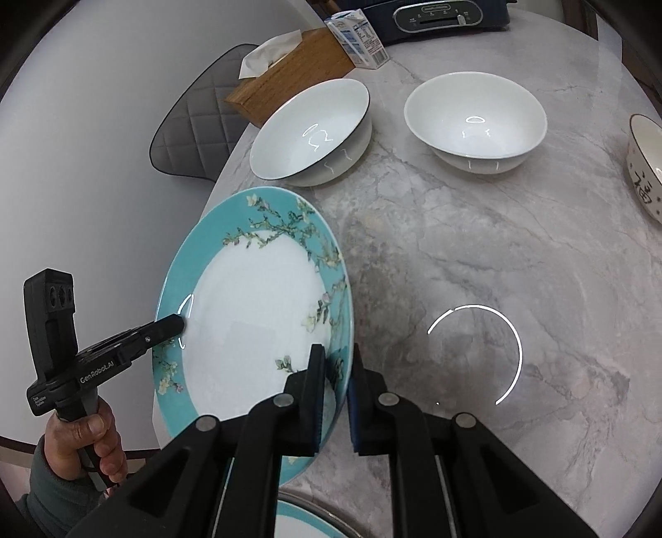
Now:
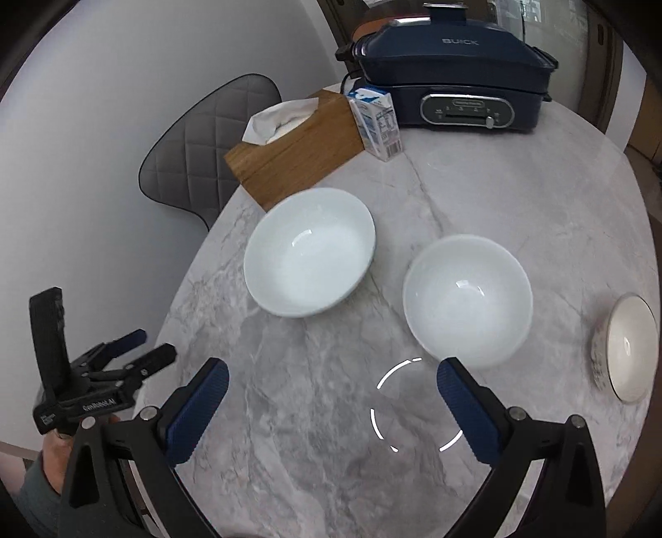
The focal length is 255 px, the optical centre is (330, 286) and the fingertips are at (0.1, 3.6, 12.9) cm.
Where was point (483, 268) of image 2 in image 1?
[485, 97]
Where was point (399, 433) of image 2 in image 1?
[444, 290]
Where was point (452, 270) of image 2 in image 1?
[455, 105]
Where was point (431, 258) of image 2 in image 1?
[427, 94]
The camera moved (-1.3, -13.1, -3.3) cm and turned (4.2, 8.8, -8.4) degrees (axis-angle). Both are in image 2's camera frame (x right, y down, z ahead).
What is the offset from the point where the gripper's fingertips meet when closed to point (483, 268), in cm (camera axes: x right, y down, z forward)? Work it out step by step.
Same point in image 1: (485, 97)
Lens distortion: too large to triangulate
Estimated depth ≈ 25.9 cm
Right of the camera ≈ 18.0 cm
Down from the camera ≈ -2.1 cm
Offset = (right, down, depth) - fingertips = (18.0, -2.1, 25.9) - (0.1, 3.6, 12.9) = (17.9, -5.7, 13.0) cm
Between the fingers? no
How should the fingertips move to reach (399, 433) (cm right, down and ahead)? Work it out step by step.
Same point in image 1: (444, 290)
Lens distortion: too large to triangulate
Estimated depth ≈ 23.7 cm
Right of the camera ≈ 7.5 cm
Down from the camera ≈ 16.0 cm
Offset = (right, down, depth) - fingertips = (7.5, 16.0, 23.7) - (0.1, 3.6, 12.9) = (7.4, 12.4, 10.8) cm
Between the fingers? no
